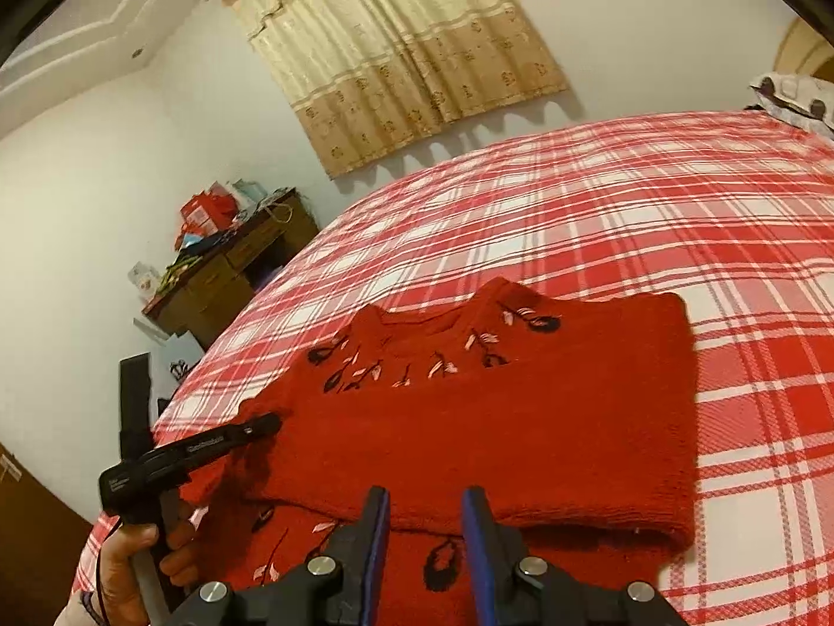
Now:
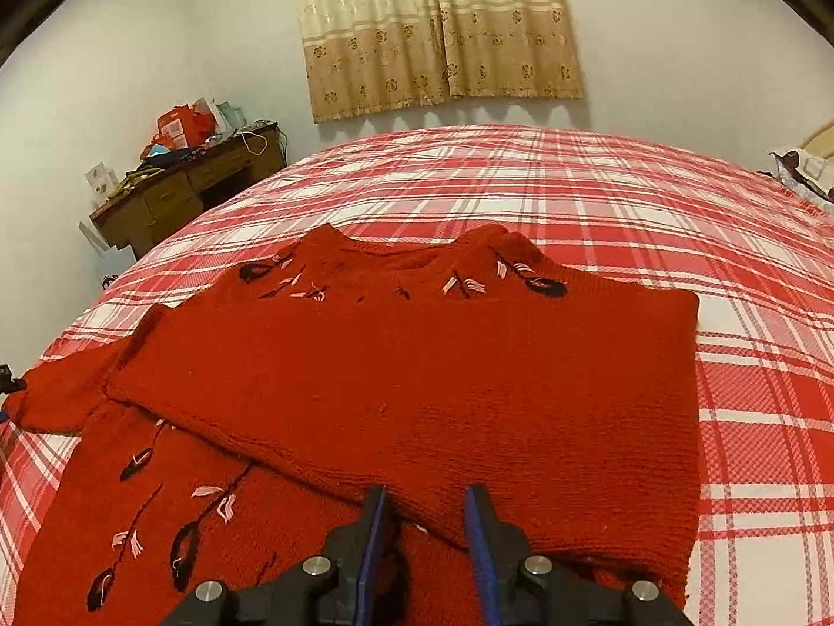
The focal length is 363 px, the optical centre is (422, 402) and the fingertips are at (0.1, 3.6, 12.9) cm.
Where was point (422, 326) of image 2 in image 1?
[454, 383]
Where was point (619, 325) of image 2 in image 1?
[601, 345]
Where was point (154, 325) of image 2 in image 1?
[245, 413]
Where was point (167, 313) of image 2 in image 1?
[254, 402]
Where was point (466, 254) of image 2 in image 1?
[480, 311]
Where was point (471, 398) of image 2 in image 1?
[498, 441]
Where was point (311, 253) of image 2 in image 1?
[362, 332]
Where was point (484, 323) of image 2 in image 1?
[499, 372]
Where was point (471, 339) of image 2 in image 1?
[488, 385]
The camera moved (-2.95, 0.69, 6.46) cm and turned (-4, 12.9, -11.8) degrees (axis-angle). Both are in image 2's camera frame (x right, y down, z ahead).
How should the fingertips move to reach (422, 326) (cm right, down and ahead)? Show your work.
Match in image 1: (454, 383)
Lens distortion: small
Corrected for the turn = (454, 383) rotated by (4, -12.9, 11.8) degrees = (378, 356)
Disparity in x = 378 − 422 = -44 px
Pixels from centre = 378 − 422 = -44 px
Depth = (focal length × move right − pixels from centre × move ahead) / disparity = (363 × (-2.95) − (-44) × 6.46) / (-44) = (-1070.85 − (-284.24)) / (-44) = -786.61 / (-44) = 17.9 cm
Right of the camera = (x − centre x) × depth / focal length = (422 − 422) × 17.9 / 363 = 0.0 cm
Down from the camera = (y − centre y) × depth / focal length = (326 − 402) × 17.9 / 363 = -3.7 cm
From the fingertips = (right, down, depth) − fingertips = (0.0, -3.7, 17.9) − (0.1, 3.6, 12.9) = (-0.1, -7.3, 5.0) cm
Between the fingers? no
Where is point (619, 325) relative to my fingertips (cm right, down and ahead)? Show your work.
Match in image 1: (601, 345)
Lens distortion: large, but it mostly cancels out here
Corrected for the turn = (601, 345) rotated by (4, -12.9, 11.8) degrees = (519, 352)
Disparity in x = 519 − 619 = -100 px
Pixels from centre = 519 − 422 = 97 px
Depth = (focal length × move right − pixels from centre × move ahead) / disparity = (363 × (-2.95) − 97 × 6.46) / (-100) = (-1070.85 − 626.62) / (-100) = -1697.47 / (-100) = 17.0 cm
Right of the camera ≈ 10.5 cm
Down from the camera ≈ -4.1 cm
From the fingertips = (right, down, depth) − fingertips = (10.5, -4.1, 17.0) − (0.1, 3.6, 12.9) = (10.4, -7.7, 4.1) cm
Between the fingers? no
